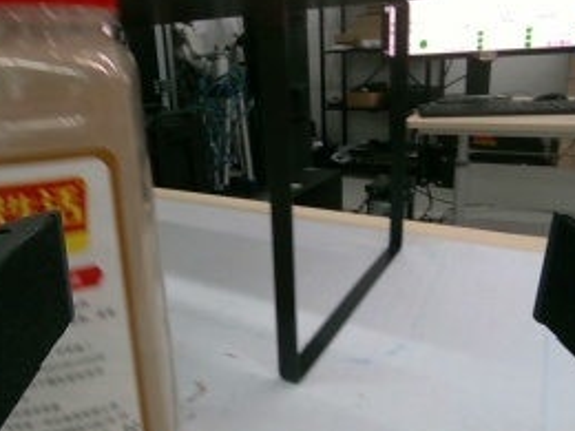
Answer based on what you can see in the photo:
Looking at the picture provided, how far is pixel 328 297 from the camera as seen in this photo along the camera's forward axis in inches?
13.60

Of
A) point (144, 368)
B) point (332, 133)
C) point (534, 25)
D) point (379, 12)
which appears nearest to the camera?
point (144, 368)

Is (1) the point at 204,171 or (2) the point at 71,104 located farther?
(1) the point at 204,171

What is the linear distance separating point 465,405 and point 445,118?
1162 mm

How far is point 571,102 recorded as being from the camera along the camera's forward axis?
4.414 ft

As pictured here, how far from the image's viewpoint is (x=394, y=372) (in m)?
0.27

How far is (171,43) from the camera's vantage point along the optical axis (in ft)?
8.45

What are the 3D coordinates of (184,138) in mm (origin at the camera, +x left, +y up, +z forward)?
(459, 345, 2104)

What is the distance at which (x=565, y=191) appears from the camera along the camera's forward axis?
4.958 feet

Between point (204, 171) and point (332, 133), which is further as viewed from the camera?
point (332, 133)

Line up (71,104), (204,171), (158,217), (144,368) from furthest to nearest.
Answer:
(204,171) > (158,217) > (144,368) > (71,104)

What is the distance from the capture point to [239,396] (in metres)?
0.25

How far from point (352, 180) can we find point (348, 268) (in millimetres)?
2746

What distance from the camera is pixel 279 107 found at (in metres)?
0.21

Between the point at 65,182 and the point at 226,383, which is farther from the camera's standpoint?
the point at 226,383

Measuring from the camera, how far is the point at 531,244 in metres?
0.42

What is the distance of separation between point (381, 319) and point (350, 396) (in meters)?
0.08

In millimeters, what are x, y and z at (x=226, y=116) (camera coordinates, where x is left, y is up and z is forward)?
(313, 510, 2427)

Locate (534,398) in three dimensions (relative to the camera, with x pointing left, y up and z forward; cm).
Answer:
(-12.1, -9.0, 24.6)

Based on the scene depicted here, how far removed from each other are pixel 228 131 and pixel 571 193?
1.54m

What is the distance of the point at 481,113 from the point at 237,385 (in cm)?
122.0

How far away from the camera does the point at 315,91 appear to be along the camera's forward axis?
3.37 m

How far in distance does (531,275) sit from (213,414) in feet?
0.84
